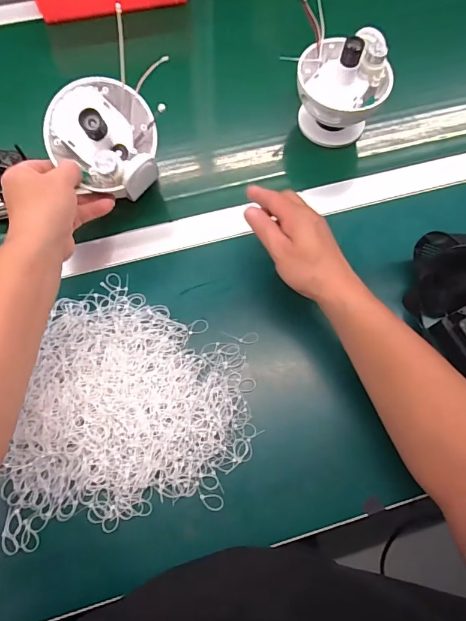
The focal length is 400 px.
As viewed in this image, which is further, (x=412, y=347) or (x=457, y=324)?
(x=457, y=324)

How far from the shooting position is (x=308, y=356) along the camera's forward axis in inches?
17.88

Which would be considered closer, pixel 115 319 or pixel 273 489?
pixel 273 489

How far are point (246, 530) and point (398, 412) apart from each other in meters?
0.191

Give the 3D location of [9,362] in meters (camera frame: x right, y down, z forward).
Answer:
(-0.194, 0.046, 0.350)

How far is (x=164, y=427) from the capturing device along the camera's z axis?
1.333 ft

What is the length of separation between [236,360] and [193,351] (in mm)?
50

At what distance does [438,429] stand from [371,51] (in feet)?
1.438

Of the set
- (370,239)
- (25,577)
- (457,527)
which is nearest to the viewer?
(457,527)

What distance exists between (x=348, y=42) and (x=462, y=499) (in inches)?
19.38

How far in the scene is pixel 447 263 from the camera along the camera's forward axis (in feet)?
1.445

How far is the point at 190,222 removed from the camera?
52.0 cm

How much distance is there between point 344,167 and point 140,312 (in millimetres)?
394

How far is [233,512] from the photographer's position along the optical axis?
0.399 metres

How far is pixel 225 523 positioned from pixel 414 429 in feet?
0.678

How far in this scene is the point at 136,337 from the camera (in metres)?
0.441

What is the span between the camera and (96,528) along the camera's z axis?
389 mm

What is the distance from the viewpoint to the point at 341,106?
1.628ft

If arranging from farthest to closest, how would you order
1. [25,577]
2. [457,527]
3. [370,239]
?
[370,239] > [25,577] > [457,527]

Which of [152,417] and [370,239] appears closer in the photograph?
[152,417]

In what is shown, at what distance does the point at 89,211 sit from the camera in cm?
45.9

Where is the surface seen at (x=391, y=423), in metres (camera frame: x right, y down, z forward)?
(0.153, 0.109, 0.379)

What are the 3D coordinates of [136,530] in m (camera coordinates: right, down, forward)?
(-0.095, 0.218, 0.388)
